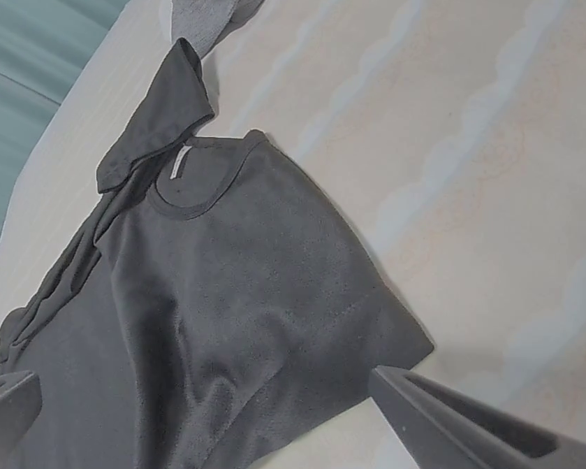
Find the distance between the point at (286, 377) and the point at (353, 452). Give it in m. 0.042
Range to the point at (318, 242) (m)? 0.173
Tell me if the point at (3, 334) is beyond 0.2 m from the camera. yes
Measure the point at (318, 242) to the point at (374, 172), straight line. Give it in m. 0.043
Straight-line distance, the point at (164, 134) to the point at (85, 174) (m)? 0.281
